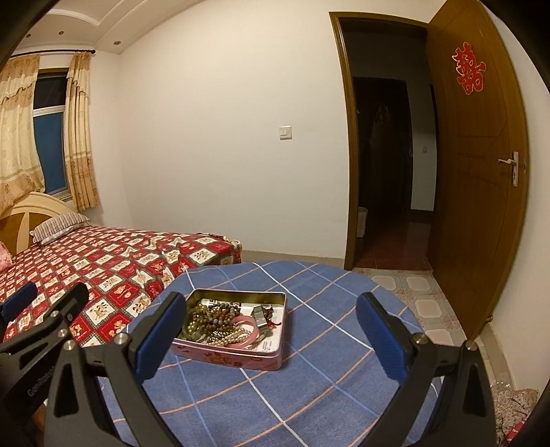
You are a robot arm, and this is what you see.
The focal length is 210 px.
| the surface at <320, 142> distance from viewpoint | 1323 mm. |
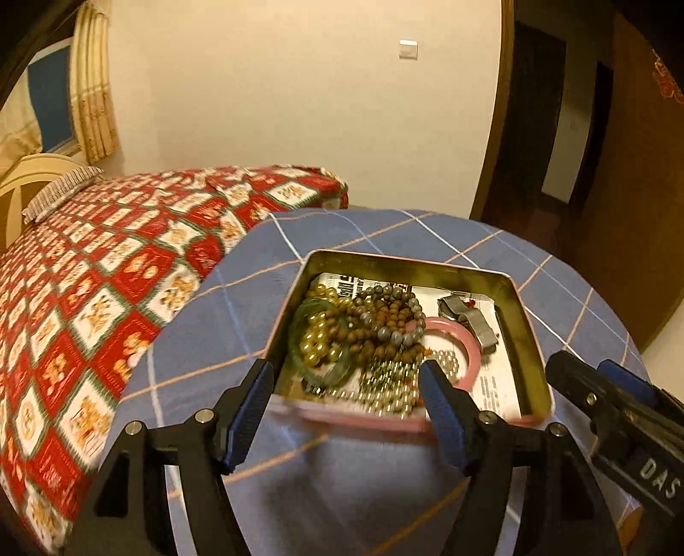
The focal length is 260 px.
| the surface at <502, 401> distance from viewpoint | 173 mm. |
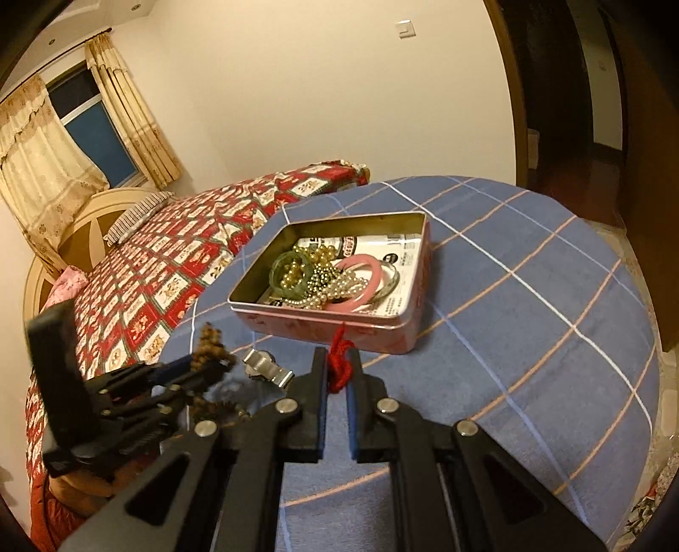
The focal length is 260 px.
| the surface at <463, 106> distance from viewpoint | 926 mm. |
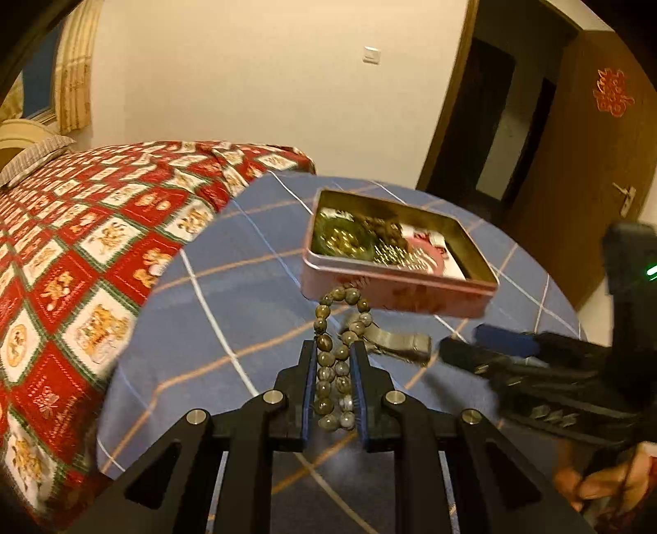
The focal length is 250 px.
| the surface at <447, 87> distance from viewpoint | 963 mm. |
